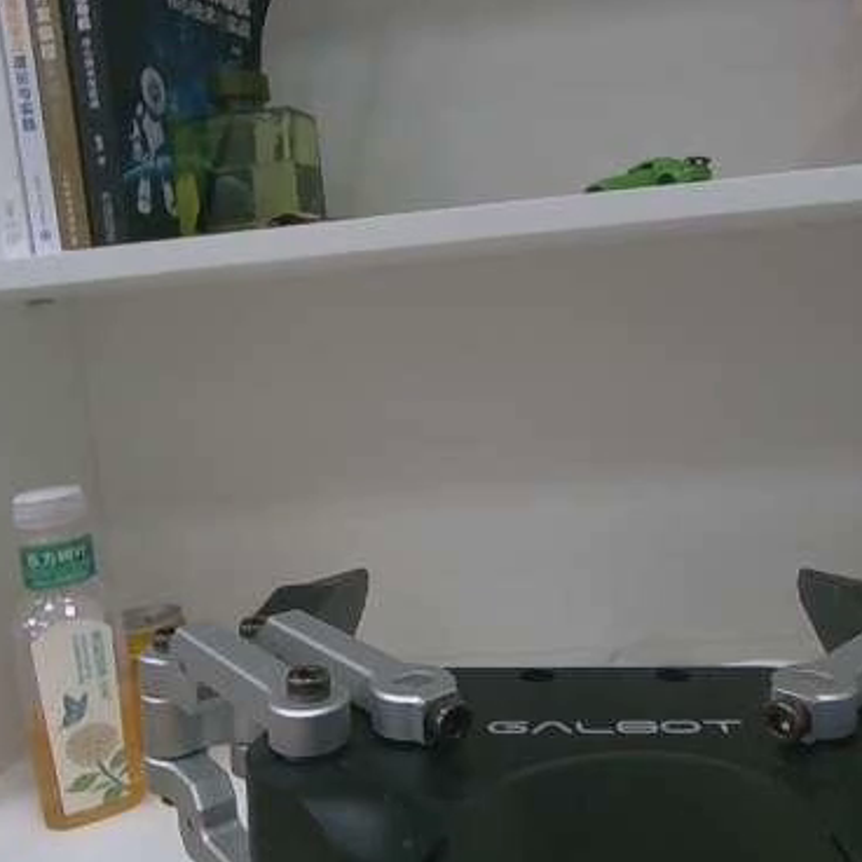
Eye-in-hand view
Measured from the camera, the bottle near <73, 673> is 0.553 m away.
